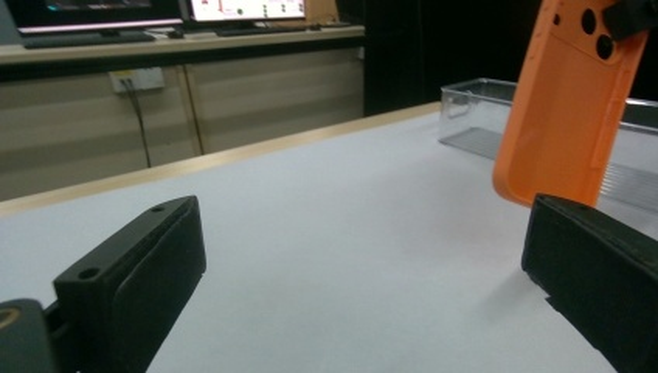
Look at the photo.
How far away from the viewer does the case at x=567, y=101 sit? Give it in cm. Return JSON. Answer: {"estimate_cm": 21.2}
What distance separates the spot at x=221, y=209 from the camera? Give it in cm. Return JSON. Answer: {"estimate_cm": 32.6}
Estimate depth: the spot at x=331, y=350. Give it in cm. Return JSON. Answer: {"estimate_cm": 18.8}
